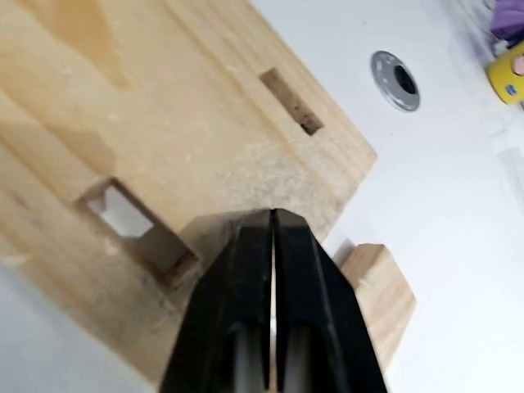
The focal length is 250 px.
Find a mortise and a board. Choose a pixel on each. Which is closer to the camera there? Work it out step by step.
Mortise: pixel (297, 108), depth: about 12.5 cm
Board: pixel (175, 102), depth: about 9.1 cm
Depths: 9.1 < 12.5
Answer: board
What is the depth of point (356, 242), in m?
0.14
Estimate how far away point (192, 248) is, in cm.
8.6
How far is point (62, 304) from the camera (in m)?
0.06
